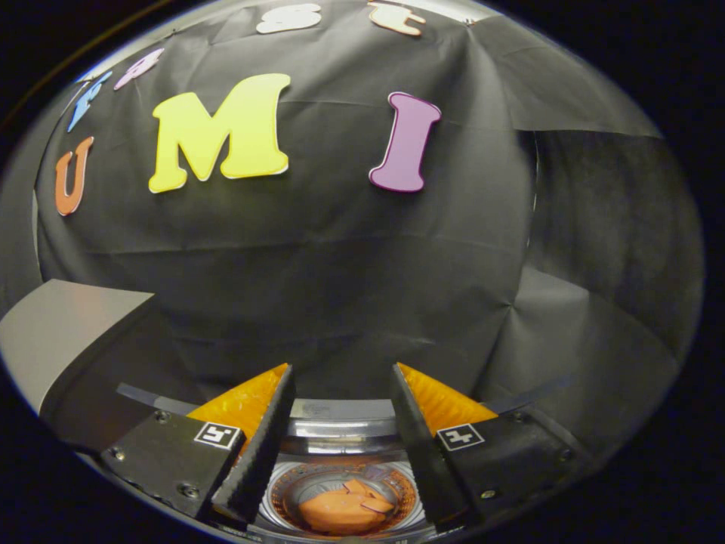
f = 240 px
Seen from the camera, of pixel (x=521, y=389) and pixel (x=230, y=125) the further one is pixel (x=521, y=389).
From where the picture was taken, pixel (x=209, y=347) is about 24.8 in away.
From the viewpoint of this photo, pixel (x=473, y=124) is 18.6 in away.
